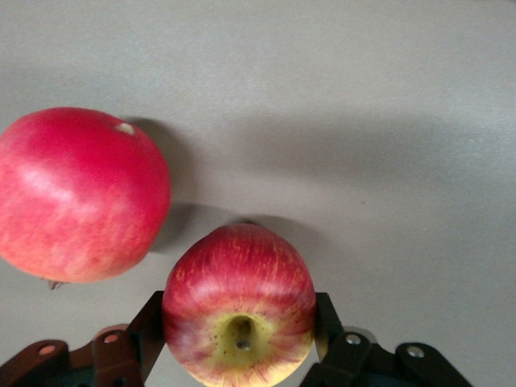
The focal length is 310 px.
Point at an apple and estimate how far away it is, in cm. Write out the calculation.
Position in the image: (239, 305)
Endpoints: (162, 305), (315, 305)
Apparent size = 315 − 162 = 153 px
Actual size ≈ 6.7 cm
Distance = focal length × actual size ÷ apparent size = 310 × 6.7 ÷ 153 = 13.6 cm
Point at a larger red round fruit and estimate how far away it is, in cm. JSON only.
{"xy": [85, 179], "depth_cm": 11.5}
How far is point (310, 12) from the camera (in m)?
0.154
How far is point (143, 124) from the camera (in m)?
0.174
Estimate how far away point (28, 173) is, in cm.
11.2
